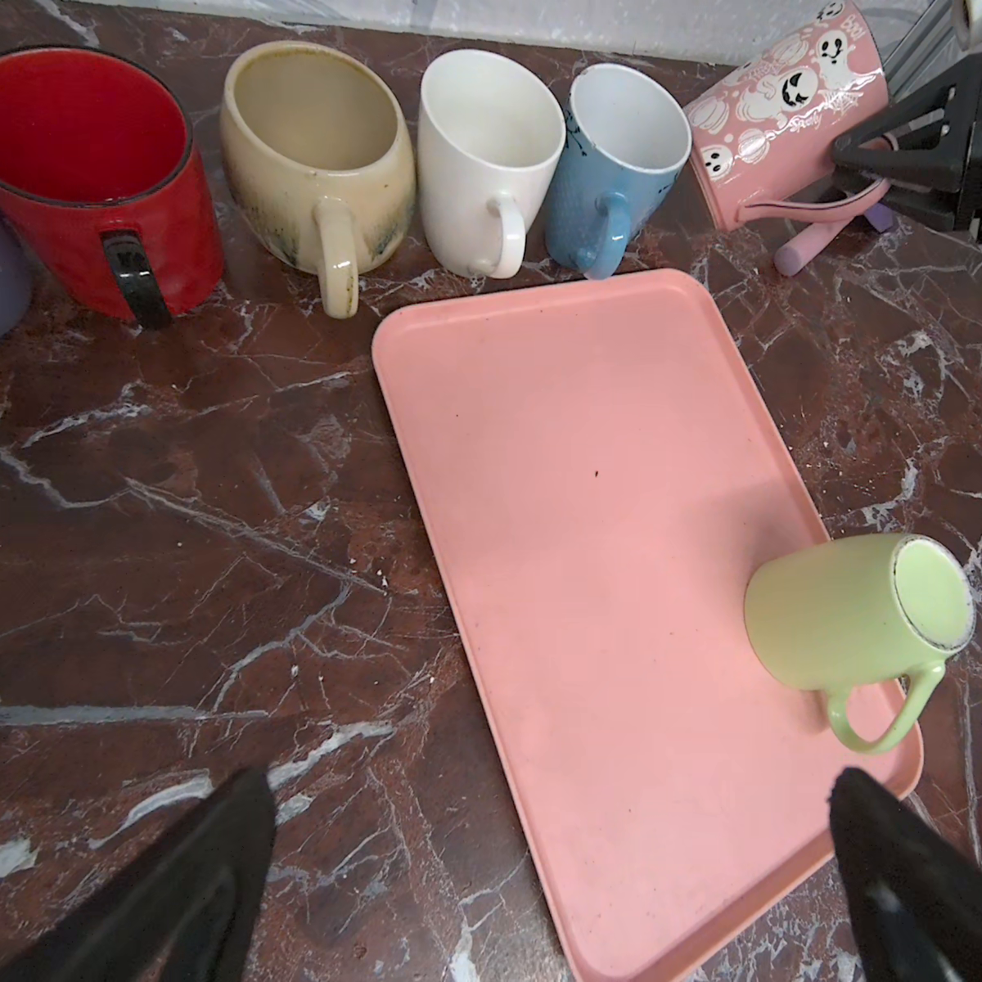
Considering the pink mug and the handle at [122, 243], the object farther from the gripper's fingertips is the pink mug.
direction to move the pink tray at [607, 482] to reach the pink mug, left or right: right
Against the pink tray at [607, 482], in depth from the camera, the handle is closer.
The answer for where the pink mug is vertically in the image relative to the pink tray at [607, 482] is up.
